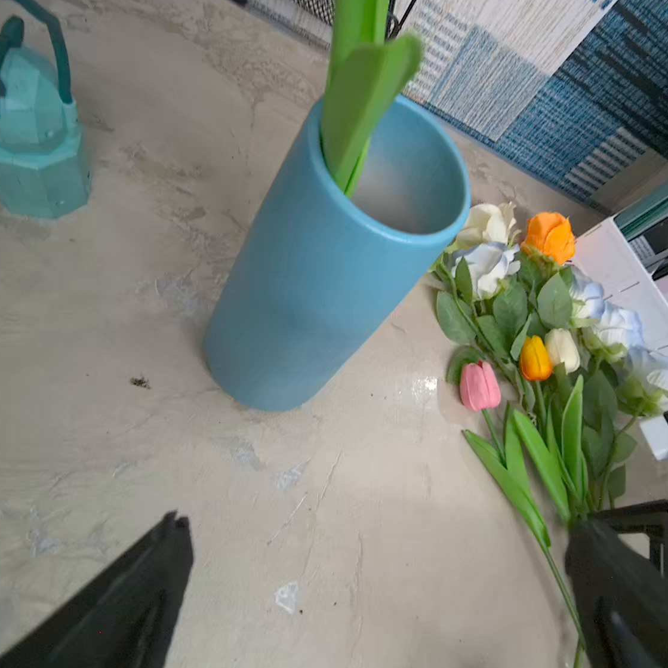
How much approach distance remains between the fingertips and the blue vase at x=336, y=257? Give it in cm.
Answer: 8.0 cm
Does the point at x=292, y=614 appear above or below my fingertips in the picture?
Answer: below
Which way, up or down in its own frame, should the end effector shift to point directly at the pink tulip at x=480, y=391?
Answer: down
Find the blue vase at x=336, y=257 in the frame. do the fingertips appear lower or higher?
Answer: lower
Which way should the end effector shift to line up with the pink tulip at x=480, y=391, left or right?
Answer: right
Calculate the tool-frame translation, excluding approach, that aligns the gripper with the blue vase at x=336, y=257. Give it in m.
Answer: left: 0.018 m, then up: 0.038 m
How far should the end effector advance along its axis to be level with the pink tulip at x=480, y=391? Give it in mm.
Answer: 238 mm
